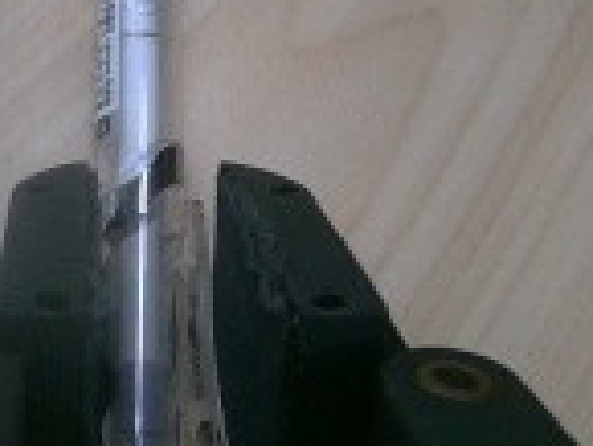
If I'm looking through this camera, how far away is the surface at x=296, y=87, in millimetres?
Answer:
132 millimetres
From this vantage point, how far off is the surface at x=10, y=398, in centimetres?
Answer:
7 centimetres
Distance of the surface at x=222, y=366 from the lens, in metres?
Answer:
0.09 metres
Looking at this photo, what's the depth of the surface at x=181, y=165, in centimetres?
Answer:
10 centimetres
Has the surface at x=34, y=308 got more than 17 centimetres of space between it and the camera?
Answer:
No
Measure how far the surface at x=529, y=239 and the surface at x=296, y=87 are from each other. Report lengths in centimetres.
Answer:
4 centimetres
